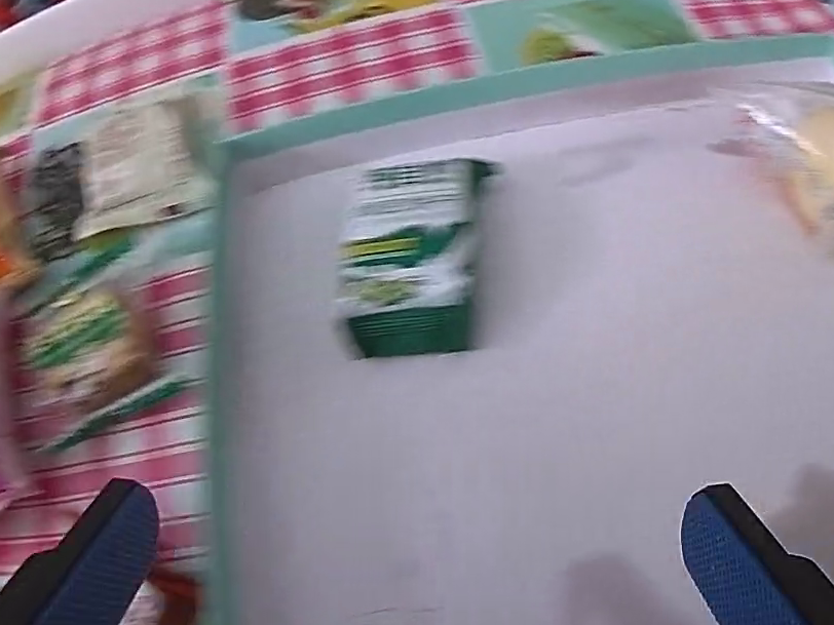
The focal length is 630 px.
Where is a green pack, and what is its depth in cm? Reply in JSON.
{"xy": [412, 218], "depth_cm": 21.2}
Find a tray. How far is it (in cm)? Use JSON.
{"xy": [452, 579], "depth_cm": 17.4}
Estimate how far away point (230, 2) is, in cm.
33.9
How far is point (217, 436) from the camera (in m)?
0.190
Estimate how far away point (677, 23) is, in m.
0.290
